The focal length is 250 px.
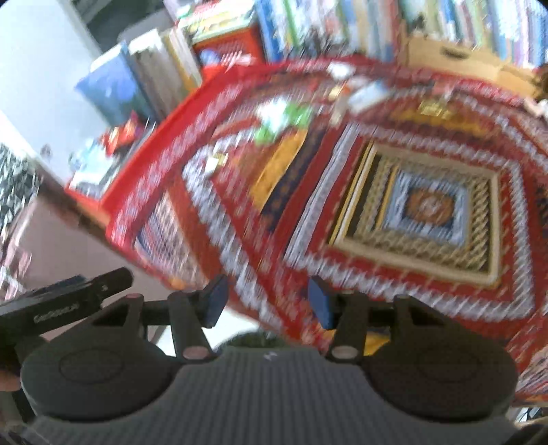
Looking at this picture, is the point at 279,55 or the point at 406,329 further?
the point at 279,55

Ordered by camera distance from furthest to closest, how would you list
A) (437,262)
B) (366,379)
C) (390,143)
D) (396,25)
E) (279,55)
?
(279,55) → (396,25) → (390,143) → (437,262) → (366,379)

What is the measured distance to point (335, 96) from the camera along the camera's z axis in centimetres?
45.3

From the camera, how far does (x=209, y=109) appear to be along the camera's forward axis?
53.0 centimetres

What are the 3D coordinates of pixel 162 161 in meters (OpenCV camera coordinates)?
(-0.214, -0.112, 0.465)

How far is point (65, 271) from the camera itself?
1.793 feet

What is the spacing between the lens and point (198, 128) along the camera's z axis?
0.507m

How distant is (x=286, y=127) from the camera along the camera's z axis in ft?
1.355

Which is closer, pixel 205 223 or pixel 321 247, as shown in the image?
pixel 321 247

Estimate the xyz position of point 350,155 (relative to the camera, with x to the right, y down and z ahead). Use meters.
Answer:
(0.119, -0.092, 0.360)

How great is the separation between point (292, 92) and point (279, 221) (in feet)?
1.076

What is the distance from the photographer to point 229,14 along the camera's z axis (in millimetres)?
508

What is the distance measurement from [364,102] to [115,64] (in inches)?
21.43

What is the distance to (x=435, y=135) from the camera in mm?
340

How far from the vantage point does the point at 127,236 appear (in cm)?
39.3

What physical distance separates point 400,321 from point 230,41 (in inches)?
29.22

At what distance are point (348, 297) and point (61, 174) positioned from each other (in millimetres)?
764

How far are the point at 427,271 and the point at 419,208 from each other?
85 mm

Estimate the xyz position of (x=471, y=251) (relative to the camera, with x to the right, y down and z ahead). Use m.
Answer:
(0.239, 0.040, 0.233)

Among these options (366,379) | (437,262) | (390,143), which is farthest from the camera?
(390,143)

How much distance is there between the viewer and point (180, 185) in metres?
0.435

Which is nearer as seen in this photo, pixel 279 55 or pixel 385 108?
pixel 385 108

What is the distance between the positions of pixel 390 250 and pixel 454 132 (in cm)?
25.7
